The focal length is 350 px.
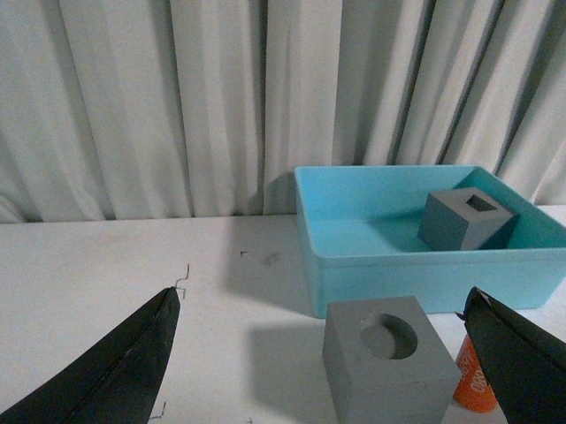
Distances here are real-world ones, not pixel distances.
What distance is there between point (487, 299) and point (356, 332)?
232 mm

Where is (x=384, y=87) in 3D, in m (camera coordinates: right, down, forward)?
(0.152, -0.195, 0.525)

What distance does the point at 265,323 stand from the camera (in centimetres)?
42.5

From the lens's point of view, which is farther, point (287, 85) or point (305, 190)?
point (305, 190)

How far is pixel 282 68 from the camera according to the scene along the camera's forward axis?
0.484 m

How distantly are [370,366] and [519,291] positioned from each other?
0.262 meters

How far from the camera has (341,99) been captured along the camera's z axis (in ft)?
1.773

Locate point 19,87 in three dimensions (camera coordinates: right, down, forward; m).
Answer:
(-0.355, -0.175, 0.472)

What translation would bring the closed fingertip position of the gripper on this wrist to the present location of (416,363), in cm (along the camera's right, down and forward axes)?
(10.0, 9.7, 18.2)

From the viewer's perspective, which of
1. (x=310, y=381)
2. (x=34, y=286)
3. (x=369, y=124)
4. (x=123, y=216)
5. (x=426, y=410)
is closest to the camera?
(x=426, y=410)

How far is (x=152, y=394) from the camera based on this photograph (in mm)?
86

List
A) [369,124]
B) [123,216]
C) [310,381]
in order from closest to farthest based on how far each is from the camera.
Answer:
[310,381] < [369,124] < [123,216]

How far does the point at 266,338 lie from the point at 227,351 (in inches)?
1.81

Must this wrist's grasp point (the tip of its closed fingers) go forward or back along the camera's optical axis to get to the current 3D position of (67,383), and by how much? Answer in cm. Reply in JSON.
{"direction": "back", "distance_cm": 3.7}

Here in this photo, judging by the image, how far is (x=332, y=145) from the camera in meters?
0.579

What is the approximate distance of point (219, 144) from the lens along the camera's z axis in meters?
0.545

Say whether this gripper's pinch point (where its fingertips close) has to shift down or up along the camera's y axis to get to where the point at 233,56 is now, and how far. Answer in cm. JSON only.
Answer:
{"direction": "up", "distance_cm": 24.1}

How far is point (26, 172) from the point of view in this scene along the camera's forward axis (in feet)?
1.791

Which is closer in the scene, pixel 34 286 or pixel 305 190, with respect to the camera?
pixel 34 286

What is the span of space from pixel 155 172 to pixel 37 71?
19.9cm

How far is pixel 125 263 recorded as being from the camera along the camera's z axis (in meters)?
0.520

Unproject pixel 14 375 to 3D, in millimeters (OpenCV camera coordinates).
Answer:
(-279, 165, 364)

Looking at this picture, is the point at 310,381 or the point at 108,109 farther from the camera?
the point at 108,109

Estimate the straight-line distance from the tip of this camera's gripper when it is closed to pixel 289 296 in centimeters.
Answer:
37.3

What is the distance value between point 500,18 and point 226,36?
0.385 metres

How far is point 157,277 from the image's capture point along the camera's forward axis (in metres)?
0.494

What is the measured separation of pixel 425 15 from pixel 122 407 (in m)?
0.579
